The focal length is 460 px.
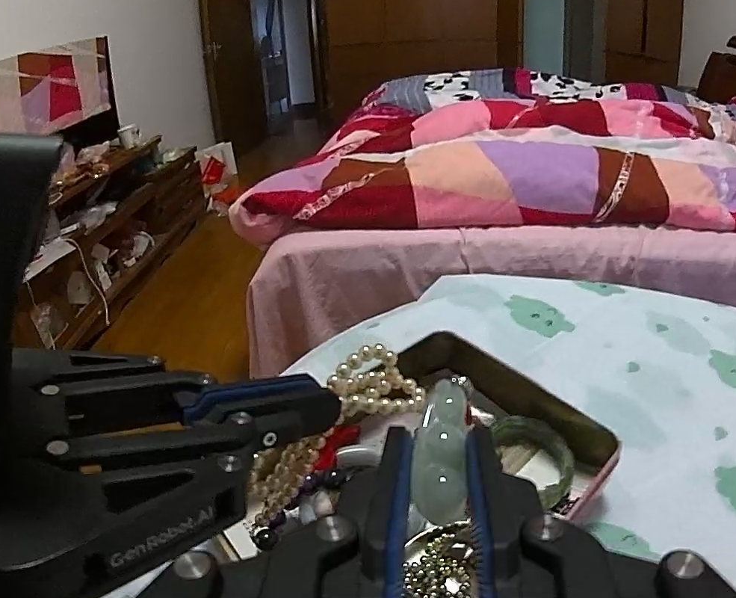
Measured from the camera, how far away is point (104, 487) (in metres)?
0.095

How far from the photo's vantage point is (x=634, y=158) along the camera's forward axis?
873 millimetres

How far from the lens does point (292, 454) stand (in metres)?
0.170

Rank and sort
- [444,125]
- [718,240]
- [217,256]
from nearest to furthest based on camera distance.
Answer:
[718,240]
[444,125]
[217,256]

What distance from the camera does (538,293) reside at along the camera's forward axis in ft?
1.317

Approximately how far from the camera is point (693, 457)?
0.763 ft

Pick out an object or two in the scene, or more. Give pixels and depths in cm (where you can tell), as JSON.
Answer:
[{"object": "pearls", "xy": [370, 378], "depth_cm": 19.1}, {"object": "low cabinet", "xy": [110, 241], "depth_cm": 169.0}, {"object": "green bangle", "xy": [550, 445]}, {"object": "open metal tin", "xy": [585, 422], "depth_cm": 23.0}, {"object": "pale jade gourd pendant", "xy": [441, 451], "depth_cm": 12.3}]

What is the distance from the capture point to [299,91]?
454.1 cm

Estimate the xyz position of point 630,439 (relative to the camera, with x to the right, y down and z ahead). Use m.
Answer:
(0.172, 0.093, 0.258)

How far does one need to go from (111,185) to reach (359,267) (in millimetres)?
1490

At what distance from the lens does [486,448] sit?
0.104 m

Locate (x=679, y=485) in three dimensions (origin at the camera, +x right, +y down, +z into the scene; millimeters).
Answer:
(191, 116, 219)

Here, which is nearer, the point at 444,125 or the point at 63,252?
the point at 444,125

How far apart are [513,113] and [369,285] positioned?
60.8 cm

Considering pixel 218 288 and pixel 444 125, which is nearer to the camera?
pixel 444 125

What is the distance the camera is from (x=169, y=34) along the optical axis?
2.372 m

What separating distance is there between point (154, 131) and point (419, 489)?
2.831 metres

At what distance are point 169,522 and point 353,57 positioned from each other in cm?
334.9
